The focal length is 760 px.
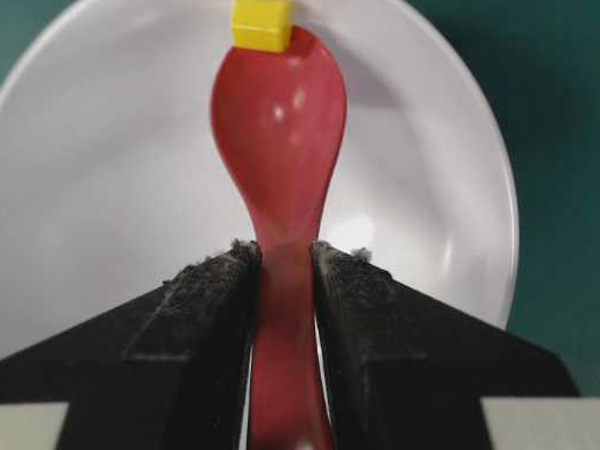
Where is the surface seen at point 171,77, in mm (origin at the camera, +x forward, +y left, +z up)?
(256, 43, 50)

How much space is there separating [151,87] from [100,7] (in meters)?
0.040

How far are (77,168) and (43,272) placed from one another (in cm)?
3.6

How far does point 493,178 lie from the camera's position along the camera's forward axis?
7.91 inches

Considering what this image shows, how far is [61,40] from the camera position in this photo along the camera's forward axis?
22.1cm

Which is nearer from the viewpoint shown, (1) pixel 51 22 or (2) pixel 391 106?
(2) pixel 391 106

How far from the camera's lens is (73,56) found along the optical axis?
22.8 centimetres

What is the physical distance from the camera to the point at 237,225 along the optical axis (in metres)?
0.257

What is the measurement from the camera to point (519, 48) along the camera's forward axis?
10.25 inches

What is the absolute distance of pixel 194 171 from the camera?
0.263 meters

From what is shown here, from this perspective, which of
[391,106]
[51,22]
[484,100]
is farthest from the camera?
[51,22]

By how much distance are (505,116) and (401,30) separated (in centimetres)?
6.7

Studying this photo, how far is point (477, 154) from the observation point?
20.7cm

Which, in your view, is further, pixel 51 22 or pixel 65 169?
pixel 51 22

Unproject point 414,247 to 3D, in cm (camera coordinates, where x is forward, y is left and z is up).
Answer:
(23.7, -3.6, -0.7)

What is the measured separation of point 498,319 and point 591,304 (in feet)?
0.229

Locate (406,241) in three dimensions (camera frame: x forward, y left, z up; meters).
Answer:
(0.240, -0.034, -0.005)

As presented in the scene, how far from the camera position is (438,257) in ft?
0.740

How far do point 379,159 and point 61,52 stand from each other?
105mm

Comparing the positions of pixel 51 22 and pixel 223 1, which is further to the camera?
pixel 51 22

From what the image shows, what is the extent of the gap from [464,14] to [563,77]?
0.132 ft

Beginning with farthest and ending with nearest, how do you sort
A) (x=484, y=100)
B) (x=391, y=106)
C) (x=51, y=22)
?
(x=51, y=22)
(x=391, y=106)
(x=484, y=100)

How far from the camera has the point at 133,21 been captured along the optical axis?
232mm
